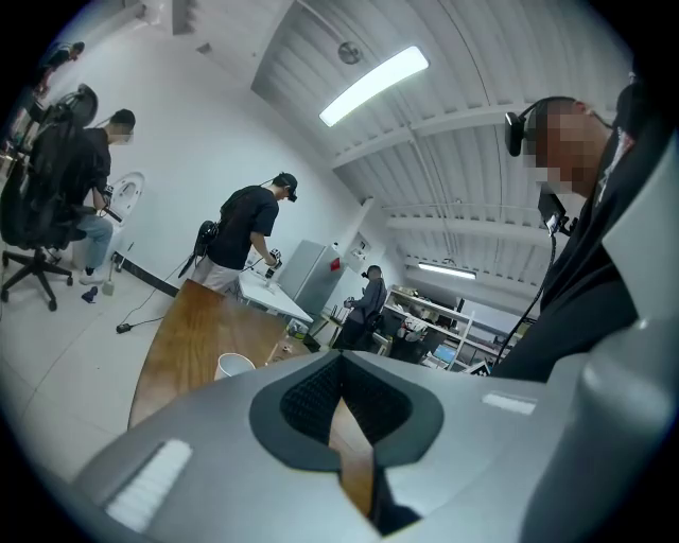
The camera is separated from the spot at (x=234, y=157) by 1.46 m.
The segment joining the spot at (x=465, y=265) and the spot at (x=419, y=178) has a length of 2.25 m.
Comparing the spot at (x=366, y=198) with the spot at (x=293, y=123), the nearer to the camera is the spot at (x=293, y=123).
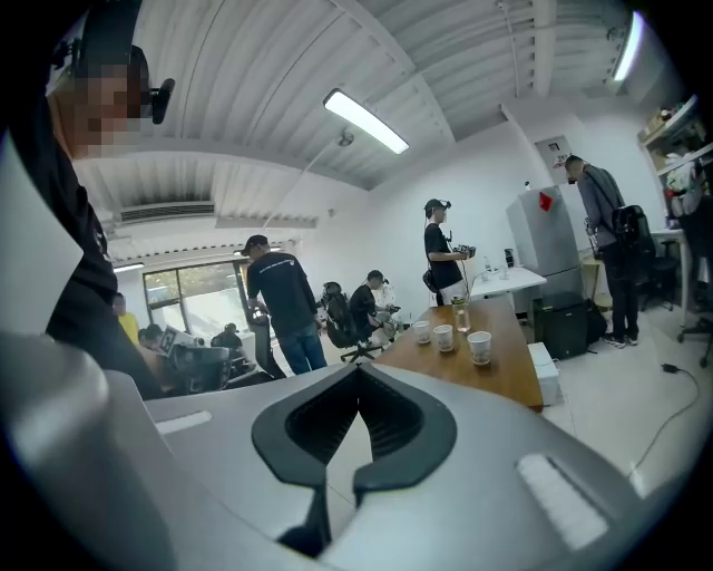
The camera is separated from the spot at (x=482, y=207) by 1.82 m.
The segment joining the spot at (x=345, y=339) and the spot at (x=263, y=230) has a length of 3.15 m.
Comparing the spot at (x=263, y=230) with the spot at (x=410, y=299), the nearer to the camera is the spot at (x=410, y=299).
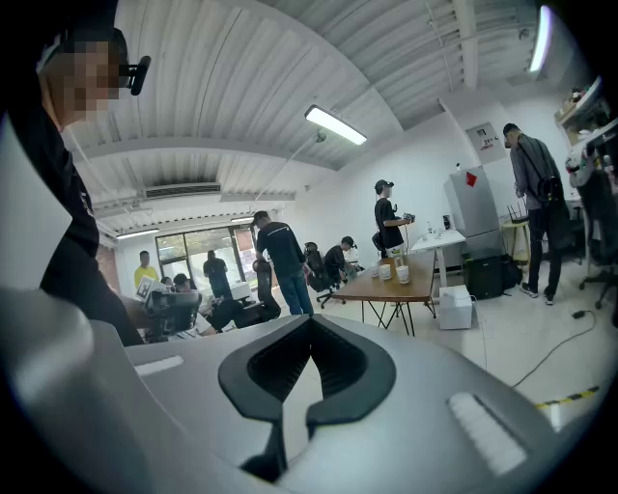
The camera is separated from the spot at (x=346, y=211) by 3.31 m.
The segment joining the spot at (x=290, y=144) and the spot at (x=315, y=163) has a length of 0.73 m.
Comparing the spot at (x=369, y=172) with the spot at (x=290, y=144), the nearer to the camera is the spot at (x=290, y=144).
